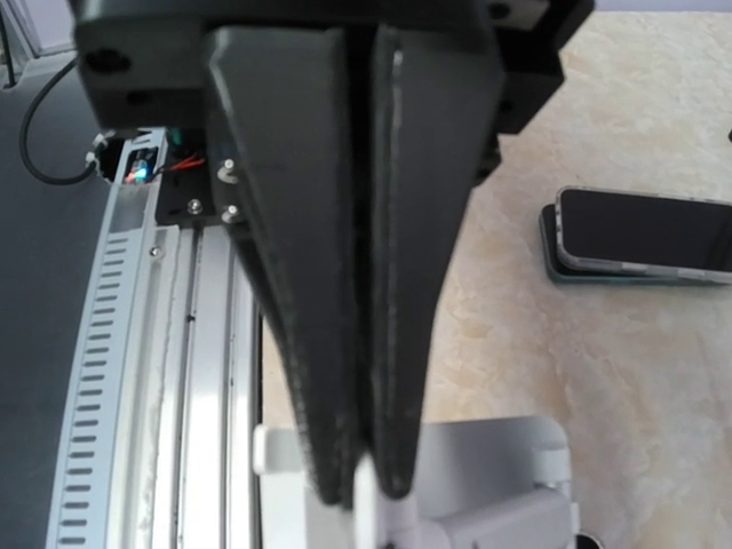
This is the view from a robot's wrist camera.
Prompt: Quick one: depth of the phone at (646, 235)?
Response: About 0.391 metres.

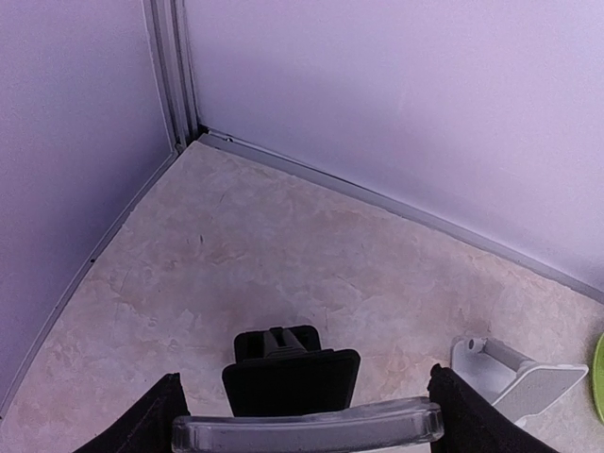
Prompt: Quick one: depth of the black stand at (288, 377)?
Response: About 0.150 metres.

